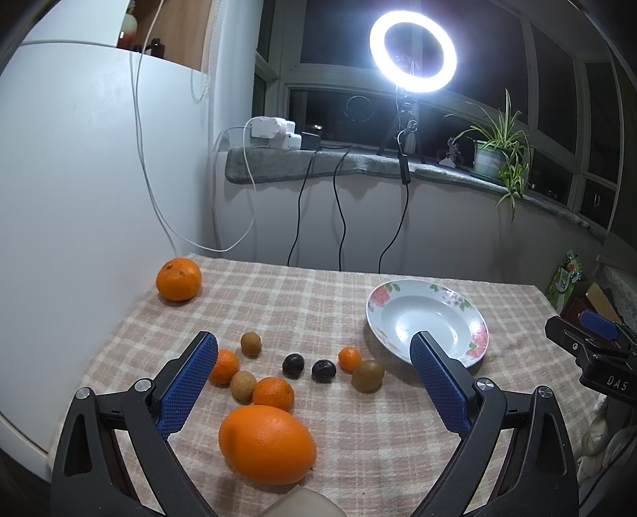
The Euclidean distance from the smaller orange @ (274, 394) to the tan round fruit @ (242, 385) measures 3.5 centimetres.
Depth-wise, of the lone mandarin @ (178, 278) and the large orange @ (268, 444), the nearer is the large orange.
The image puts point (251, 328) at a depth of 29.8 centimetres.
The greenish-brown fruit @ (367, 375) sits 22.1 centimetres from the camera.
